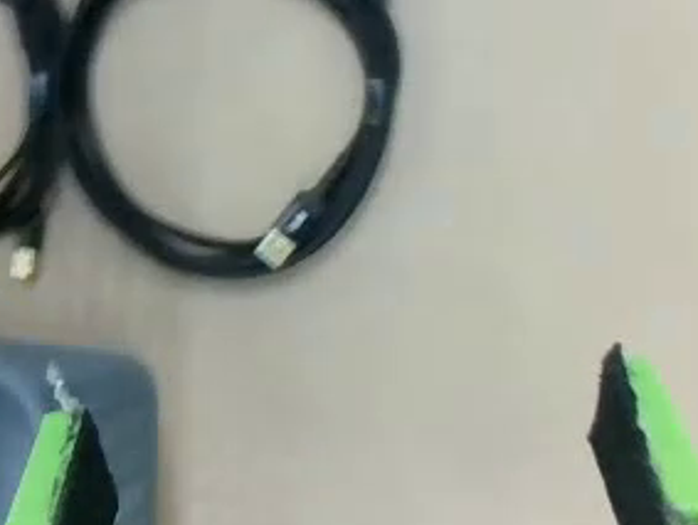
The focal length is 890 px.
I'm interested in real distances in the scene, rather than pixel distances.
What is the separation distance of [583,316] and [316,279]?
4.66 inches

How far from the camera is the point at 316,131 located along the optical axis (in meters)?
0.397

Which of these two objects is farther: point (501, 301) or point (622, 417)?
point (501, 301)

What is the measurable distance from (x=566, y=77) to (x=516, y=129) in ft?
0.104

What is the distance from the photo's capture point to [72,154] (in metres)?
0.403

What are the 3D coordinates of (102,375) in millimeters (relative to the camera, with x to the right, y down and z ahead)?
(-103, 49, 365)

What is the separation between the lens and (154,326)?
410 mm

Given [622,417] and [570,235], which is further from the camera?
[570,235]

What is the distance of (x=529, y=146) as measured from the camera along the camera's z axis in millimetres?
382

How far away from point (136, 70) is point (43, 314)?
0.128 meters

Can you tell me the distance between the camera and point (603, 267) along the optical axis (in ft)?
1.241

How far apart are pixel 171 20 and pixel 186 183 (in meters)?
0.079

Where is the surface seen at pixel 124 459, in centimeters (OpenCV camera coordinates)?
(-9.5, 8.6, 37.3)

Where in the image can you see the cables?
(371, 89)

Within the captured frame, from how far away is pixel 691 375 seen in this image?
14.69 inches

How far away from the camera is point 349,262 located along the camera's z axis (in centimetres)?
39.5

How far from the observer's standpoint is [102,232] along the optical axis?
414 millimetres
